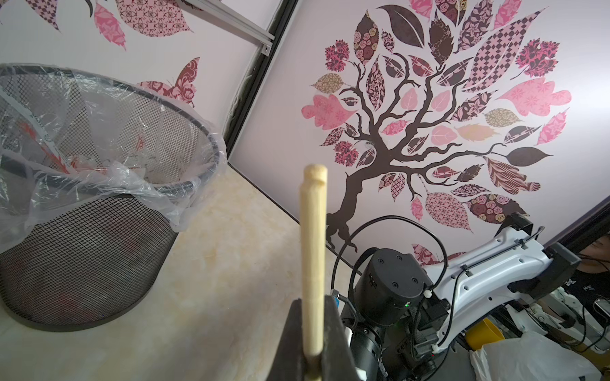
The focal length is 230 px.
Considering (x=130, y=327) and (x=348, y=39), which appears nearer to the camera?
(x=130, y=327)

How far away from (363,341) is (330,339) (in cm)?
22.3

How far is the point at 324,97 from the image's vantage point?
757 mm

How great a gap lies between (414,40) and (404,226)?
53.2 centimetres

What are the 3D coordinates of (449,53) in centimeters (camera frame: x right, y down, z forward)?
(39.5, -35.0, 60.9)

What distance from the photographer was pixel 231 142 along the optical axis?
0.902m

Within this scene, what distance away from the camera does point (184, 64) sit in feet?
1.885

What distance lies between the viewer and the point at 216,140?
0.358 meters

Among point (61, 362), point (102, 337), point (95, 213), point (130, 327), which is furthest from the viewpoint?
point (130, 327)

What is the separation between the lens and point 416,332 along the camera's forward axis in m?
0.289

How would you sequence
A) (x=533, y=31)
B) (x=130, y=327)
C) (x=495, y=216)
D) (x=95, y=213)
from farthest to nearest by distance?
(x=495, y=216)
(x=533, y=31)
(x=130, y=327)
(x=95, y=213)

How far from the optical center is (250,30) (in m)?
0.640

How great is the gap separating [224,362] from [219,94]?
0.684 meters

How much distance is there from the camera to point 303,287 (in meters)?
0.063

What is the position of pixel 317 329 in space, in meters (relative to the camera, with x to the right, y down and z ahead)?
(0.004, 0.037, 0.067)

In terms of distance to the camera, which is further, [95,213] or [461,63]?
[461,63]

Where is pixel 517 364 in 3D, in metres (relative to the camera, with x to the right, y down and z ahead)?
(0.583, 0.447, 0.633)

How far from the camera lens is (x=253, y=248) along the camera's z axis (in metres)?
0.622

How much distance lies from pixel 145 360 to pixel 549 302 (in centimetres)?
98.7

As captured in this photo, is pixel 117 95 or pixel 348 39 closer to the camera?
pixel 117 95

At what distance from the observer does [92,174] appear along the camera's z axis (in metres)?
0.194

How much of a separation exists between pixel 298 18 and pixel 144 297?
0.802m
